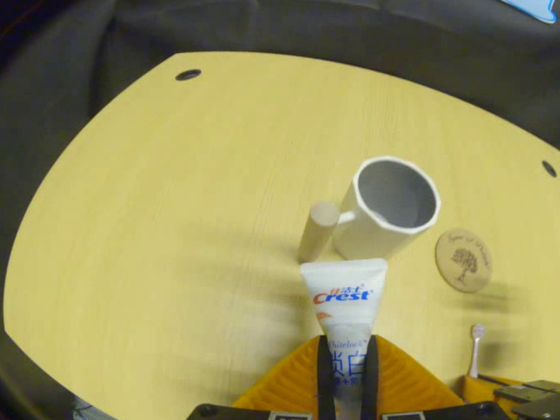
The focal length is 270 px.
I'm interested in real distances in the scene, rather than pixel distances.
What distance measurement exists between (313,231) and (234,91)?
43.6 cm

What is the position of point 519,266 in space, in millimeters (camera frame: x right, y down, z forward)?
(368, 95, 277)

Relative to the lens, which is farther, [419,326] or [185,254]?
[185,254]

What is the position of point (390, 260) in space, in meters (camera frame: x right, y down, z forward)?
(0.134, 0.071, 0.298)

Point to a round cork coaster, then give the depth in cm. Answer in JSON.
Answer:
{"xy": [462, 260], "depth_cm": 28.5}

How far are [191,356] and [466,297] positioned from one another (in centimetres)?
35.1

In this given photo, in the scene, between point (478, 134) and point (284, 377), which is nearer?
point (284, 377)

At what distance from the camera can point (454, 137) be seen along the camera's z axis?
17.23 inches

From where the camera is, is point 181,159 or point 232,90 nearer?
point 181,159

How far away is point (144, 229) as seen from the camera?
12.91 inches

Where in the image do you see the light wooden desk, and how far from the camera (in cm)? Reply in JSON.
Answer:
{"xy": [167, 203], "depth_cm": 34.9}

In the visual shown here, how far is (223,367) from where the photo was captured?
0.769 ft

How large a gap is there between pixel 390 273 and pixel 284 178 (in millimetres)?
202

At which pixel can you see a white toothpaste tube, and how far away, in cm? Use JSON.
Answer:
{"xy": [344, 297], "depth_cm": 12.6}

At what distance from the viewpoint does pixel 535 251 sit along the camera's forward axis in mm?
289

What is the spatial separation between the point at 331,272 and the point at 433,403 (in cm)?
9.2

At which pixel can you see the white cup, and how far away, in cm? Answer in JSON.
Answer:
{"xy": [385, 211], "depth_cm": 30.4}

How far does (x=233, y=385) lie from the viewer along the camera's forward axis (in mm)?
222

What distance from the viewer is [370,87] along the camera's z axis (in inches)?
20.70

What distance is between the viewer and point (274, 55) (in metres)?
0.616

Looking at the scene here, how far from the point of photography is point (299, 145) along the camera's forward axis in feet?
1.333
